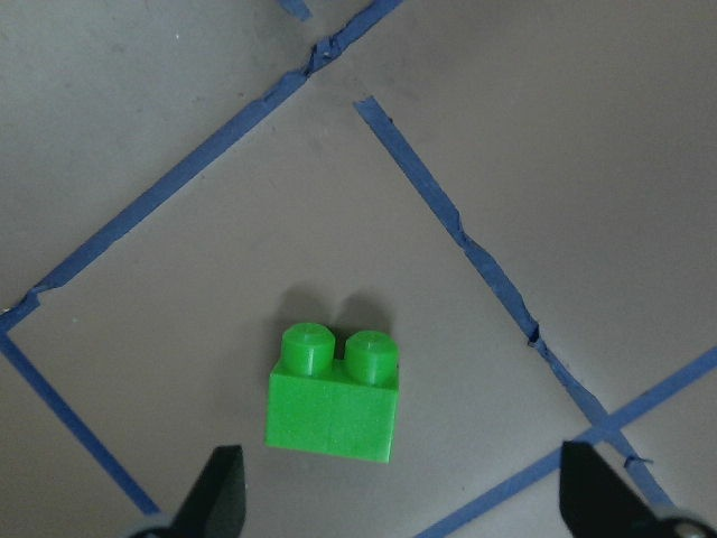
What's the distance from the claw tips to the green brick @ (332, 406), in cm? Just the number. 9.1
